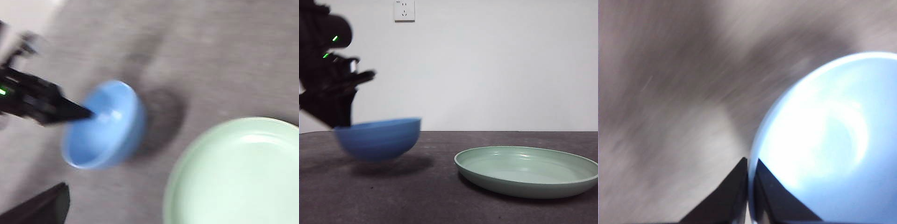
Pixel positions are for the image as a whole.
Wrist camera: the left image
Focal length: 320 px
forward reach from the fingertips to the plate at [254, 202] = 8.1 inches
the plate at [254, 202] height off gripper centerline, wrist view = 6.2 inches down
